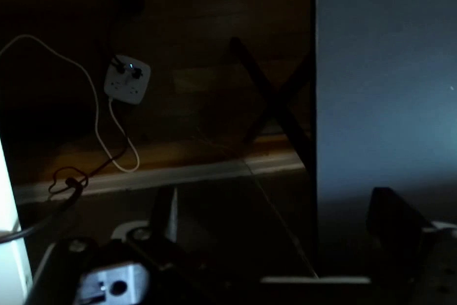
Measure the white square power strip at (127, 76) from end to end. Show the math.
Actual span ≈ 11.0 cm
Endpoints: (120, 101), (133, 58)
Span in pixels = √((133 - 120)² + (101 - 58)²) = 45 px
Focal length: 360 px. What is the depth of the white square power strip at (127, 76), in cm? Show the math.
Depth = focal length × actual span / span in pixels = 360 × 11.0 / 45 = 88.0 cm
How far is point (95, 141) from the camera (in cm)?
95.3
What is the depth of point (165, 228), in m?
0.125
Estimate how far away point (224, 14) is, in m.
0.895
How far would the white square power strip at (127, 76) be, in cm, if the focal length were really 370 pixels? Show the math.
Depth = focal length × actual span / span in pixels = 370 × 11.0 / 45 = 90.4 cm
